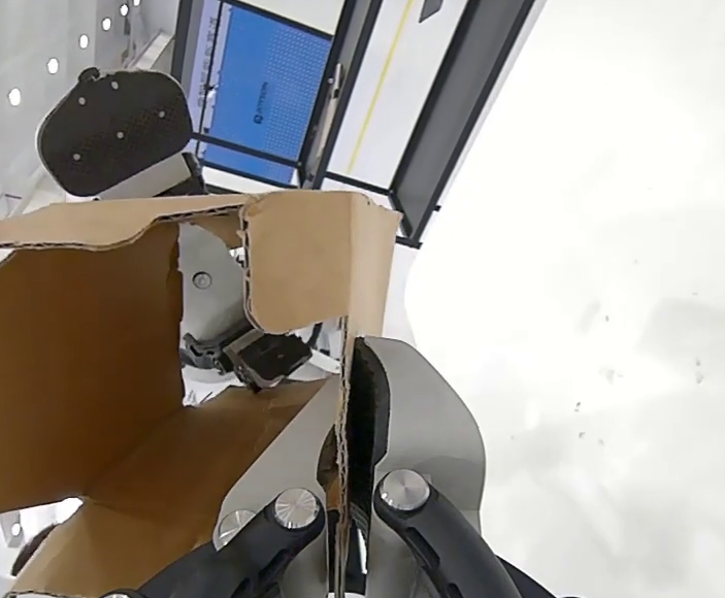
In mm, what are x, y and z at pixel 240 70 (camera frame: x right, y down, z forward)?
(-730, -1327, 3047)

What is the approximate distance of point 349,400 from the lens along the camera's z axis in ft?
0.398

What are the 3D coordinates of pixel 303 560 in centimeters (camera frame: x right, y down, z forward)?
(-1.1, 4.4, 7.9)

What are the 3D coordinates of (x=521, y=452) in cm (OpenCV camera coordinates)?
(13.0, 12.8, 40.2)

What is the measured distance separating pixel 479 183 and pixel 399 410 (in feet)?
1.676

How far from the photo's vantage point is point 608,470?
31.1 centimetres

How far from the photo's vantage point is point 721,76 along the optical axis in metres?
0.296

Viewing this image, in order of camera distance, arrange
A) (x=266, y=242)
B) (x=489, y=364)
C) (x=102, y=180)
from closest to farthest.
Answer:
1. (x=266, y=242)
2. (x=102, y=180)
3. (x=489, y=364)

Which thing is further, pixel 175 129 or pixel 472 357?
pixel 472 357

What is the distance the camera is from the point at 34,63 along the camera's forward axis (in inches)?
190.52

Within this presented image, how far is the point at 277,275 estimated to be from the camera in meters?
0.104

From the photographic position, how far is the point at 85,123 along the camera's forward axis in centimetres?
18.0

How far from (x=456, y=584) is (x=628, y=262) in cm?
32.4

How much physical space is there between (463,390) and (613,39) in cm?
33.6

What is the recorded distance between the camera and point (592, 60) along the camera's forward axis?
0.420 m

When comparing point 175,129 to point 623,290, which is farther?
point 623,290

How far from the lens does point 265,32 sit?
10.134 ft

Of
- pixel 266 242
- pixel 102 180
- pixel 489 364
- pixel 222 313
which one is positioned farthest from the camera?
pixel 489 364

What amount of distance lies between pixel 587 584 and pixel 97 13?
654.3 centimetres

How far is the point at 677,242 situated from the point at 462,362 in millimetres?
267

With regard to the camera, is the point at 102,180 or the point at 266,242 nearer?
the point at 266,242

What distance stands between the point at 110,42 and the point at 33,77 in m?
0.992

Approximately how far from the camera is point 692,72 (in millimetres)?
318
